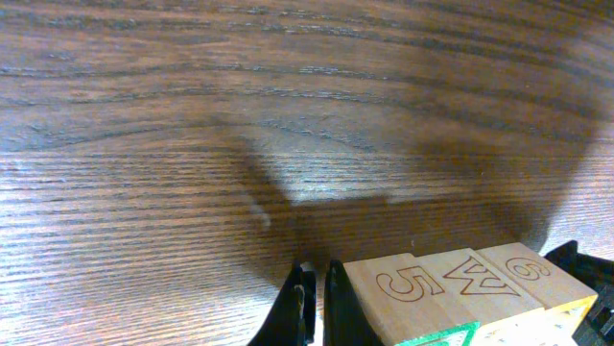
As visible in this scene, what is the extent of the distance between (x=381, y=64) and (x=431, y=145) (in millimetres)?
31

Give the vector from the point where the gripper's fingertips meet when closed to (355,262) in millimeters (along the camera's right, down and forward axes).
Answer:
(17, -4, 7)

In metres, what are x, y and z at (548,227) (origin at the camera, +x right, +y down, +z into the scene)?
(0.109, 0.024, 0.140)

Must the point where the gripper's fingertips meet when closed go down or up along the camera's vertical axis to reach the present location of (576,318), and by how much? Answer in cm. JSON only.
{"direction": "down", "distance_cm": 1.8}

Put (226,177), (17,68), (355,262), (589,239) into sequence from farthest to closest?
(589,239)
(355,262)
(226,177)
(17,68)

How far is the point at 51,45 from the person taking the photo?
53mm

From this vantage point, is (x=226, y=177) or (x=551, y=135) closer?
(x=226, y=177)

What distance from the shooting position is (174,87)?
63 mm

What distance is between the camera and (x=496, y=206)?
0.389ft

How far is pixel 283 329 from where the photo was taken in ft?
0.198

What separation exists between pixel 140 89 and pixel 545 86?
0.118 meters

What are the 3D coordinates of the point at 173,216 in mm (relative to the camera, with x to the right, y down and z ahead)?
(-32, 10, 74)

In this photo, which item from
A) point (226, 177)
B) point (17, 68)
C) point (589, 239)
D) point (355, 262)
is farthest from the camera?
point (589, 239)

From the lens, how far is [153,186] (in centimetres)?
7.0

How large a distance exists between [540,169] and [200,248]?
126 mm

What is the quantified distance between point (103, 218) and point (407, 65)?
0.266ft

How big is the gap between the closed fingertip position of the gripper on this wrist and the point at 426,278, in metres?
0.040

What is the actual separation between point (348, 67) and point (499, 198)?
8.4 centimetres

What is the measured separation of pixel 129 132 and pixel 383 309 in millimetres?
77

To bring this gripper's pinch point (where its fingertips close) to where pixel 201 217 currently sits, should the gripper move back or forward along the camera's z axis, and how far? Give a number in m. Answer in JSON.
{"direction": "back", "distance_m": 0.018}

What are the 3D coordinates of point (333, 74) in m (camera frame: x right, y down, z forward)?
(0.006, -0.023, 0.074)

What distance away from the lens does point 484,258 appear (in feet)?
0.398

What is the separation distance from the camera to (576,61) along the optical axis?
0.331ft

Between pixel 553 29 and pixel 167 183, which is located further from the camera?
pixel 553 29

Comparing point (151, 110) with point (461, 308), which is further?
point (461, 308)

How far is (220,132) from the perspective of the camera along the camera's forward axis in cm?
7.0

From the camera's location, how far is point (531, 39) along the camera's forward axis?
91mm
